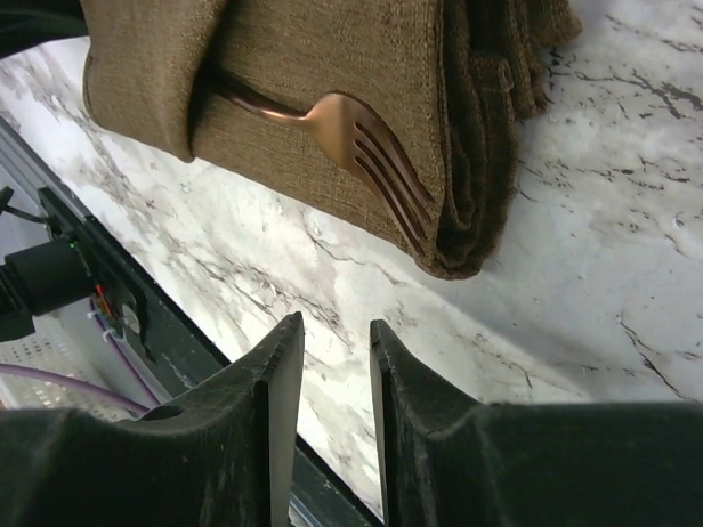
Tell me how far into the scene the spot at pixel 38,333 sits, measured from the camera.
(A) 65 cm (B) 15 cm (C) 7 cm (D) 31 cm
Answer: (A) 65 cm
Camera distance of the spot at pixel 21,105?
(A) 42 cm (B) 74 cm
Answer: (A) 42 cm
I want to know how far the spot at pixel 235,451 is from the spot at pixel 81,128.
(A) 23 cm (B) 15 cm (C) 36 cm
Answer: (C) 36 cm
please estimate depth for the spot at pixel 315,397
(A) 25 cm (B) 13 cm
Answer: (A) 25 cm
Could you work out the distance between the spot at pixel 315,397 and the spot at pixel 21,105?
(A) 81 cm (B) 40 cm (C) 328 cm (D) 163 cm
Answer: (B) 40 cm
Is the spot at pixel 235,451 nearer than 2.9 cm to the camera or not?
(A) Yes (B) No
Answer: (B) No
